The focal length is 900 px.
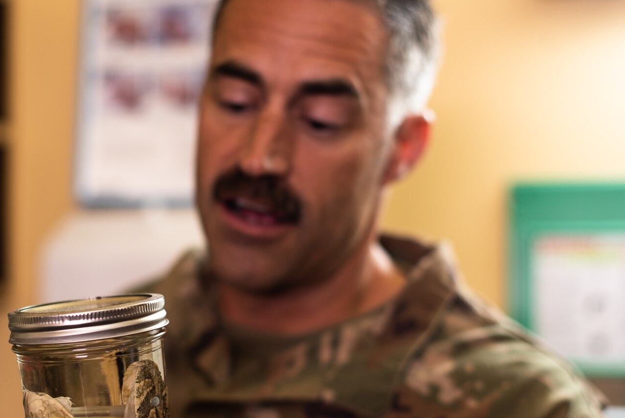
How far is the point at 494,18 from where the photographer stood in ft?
5.46

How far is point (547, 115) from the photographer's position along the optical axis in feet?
5.35

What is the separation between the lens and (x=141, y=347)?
2.02ft

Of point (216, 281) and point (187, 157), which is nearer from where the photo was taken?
point (216, 281)

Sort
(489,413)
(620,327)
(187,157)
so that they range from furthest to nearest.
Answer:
(187,157)
(620,327)
(489,413)

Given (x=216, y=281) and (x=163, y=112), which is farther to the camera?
(x=163, y=112)

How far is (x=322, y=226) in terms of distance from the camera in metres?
1.08

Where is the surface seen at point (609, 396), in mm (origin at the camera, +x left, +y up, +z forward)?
(-494, -313, 1518)

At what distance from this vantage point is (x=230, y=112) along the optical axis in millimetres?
1092

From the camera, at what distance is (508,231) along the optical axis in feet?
5.33

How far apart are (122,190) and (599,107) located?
3.03 ft

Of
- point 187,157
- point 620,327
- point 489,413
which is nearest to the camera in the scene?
point 489,413

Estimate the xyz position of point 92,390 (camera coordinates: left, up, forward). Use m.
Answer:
(0.15, -0.12, 0.59)

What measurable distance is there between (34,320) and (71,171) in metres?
1.35

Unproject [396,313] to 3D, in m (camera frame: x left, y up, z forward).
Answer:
(-0.10, -0.13, 1.13)

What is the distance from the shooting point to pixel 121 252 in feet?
5.52

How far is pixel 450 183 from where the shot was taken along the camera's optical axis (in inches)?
65.8

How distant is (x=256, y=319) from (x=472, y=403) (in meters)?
0.32

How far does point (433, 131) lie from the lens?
1647mm

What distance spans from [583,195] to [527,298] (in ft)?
0.66

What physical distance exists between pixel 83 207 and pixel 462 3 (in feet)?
2.81

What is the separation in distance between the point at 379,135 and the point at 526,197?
55 cm
